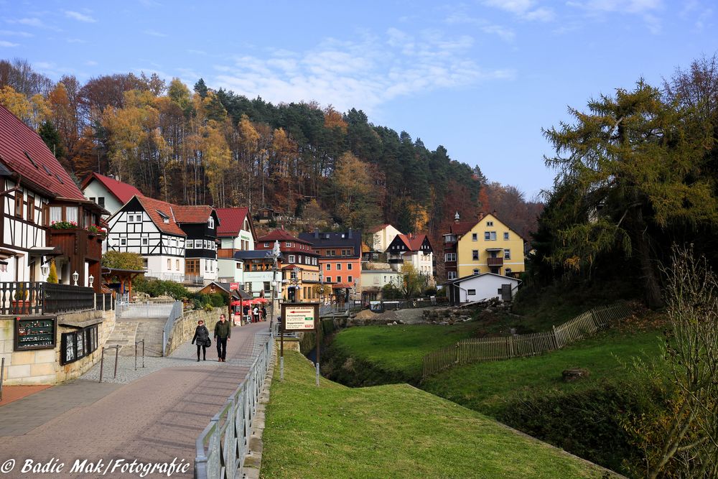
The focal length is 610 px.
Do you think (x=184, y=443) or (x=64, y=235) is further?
(x=64, y=235)

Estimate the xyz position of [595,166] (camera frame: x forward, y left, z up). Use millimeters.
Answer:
(28578, -11109, 3405)

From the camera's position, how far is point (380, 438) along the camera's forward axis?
1410cm

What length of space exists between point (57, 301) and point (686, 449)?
17.1 metres

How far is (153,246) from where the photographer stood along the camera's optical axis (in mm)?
60156

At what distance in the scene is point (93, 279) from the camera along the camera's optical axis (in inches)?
1267

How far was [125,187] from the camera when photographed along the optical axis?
67062mm

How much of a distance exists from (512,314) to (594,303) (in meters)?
11.2

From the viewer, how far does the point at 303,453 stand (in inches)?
428

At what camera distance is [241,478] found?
811cm

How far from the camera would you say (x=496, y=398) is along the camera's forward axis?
22.1m

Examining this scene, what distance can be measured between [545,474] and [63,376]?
13.4 metres

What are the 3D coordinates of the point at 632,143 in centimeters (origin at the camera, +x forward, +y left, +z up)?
(2847, -1281, 447)

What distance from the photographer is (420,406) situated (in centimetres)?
1981

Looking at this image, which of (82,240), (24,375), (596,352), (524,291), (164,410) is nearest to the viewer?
(164,410)

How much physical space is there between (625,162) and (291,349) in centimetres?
1936

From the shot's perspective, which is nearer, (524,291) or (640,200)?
(640,200)

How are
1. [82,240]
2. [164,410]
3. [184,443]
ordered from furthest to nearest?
[82,240]
[164,410]
[184,443]

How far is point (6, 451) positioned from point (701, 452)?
1144 centimetres

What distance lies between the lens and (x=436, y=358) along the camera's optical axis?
2845 centimetres

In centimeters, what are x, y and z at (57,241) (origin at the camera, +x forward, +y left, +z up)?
(2847, 1412, -10)

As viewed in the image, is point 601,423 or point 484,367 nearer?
point 601,423

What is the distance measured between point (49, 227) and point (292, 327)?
14912 millimetres
